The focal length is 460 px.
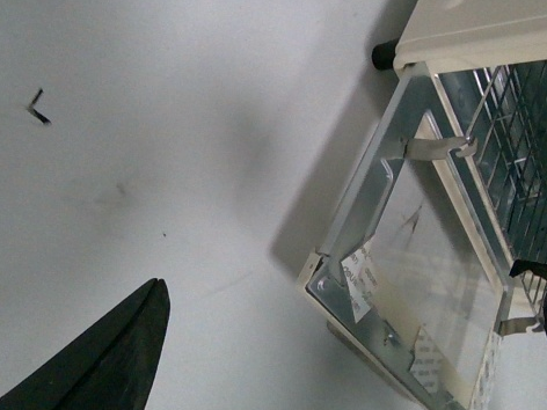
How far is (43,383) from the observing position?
0.238ft

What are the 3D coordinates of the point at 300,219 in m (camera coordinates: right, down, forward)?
(0.015, 0.008, 0.253)

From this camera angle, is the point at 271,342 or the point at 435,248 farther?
the point at 435,248

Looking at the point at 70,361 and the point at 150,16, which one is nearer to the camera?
the point at 70,361

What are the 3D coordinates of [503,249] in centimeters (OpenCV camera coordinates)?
(18.9, 3.7, 36.9)

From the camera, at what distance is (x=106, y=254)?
0.175m

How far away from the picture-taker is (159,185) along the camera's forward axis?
190 millimetres

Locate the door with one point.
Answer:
[423,283]

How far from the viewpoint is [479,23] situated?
0.237m

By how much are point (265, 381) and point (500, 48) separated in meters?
0.210

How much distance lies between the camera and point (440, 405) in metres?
0.293

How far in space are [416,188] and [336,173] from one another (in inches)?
3.84

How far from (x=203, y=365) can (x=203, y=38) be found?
144mm

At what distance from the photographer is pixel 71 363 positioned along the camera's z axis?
0.251 ft

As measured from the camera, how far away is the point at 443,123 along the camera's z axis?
0.926 ft

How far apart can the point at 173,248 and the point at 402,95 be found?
14.5 cm

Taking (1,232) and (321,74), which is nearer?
(1,232)

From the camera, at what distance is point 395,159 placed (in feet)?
0.794
